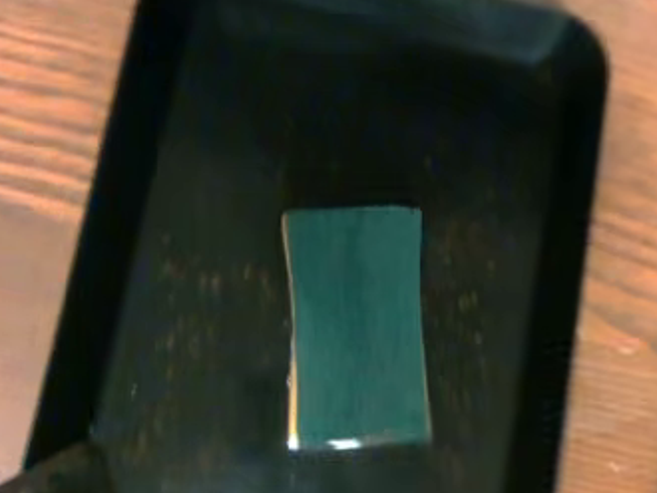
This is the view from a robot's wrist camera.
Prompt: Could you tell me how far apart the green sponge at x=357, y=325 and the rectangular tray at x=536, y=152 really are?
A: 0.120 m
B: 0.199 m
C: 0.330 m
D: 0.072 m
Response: A: 0.120 m

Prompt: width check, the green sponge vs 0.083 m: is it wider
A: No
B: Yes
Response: A: No

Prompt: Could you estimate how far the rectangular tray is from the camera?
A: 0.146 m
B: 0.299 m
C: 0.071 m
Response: B: 0.299 m

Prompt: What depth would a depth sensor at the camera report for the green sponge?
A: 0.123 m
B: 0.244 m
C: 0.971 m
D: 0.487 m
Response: B: 0.244 m

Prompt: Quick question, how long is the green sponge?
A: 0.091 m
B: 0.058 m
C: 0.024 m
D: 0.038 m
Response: A: 0.091 m

